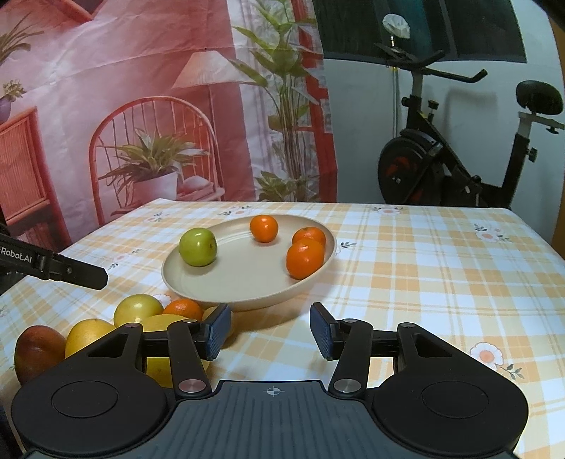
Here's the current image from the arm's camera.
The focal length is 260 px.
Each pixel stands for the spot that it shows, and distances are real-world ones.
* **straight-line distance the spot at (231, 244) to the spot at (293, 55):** 84.1 centimetres
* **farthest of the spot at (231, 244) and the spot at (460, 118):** the spot at (460, 118)
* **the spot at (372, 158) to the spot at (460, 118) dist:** 60.6 centimetres
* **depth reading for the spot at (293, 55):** 78.7 centimetres
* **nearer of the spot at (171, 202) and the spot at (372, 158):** the spot at (171, 202)
